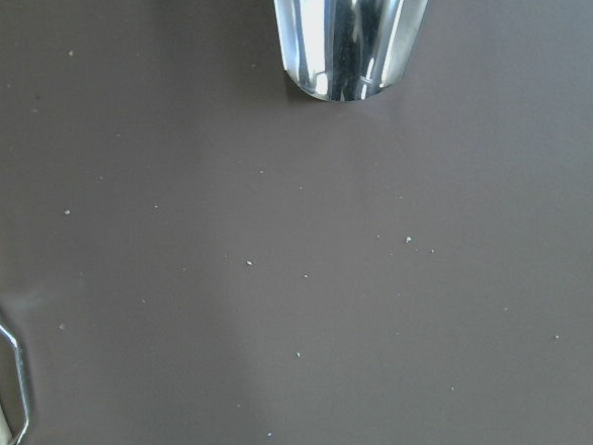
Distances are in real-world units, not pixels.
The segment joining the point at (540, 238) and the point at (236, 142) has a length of 20.5 cm.
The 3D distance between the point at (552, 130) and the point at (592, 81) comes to 3.8 cm.
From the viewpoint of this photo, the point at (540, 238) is 30.4 cm away.
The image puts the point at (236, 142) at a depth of 29.0 cm.
